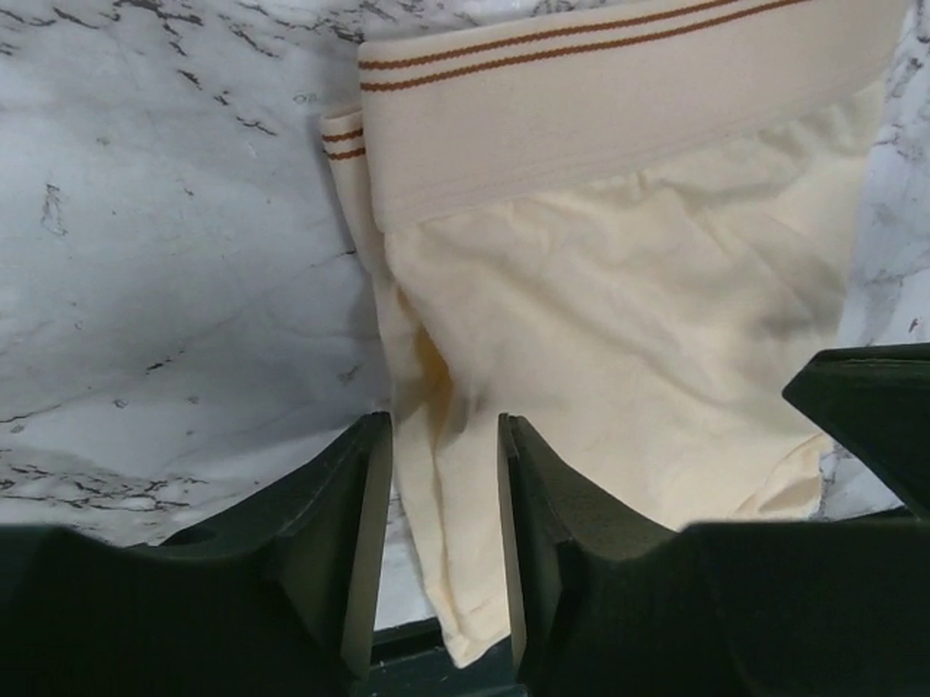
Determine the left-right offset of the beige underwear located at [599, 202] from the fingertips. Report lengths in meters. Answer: 0.040 meters to the right or so.
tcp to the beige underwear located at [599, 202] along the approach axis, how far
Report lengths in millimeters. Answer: Something like 43 millimeters.
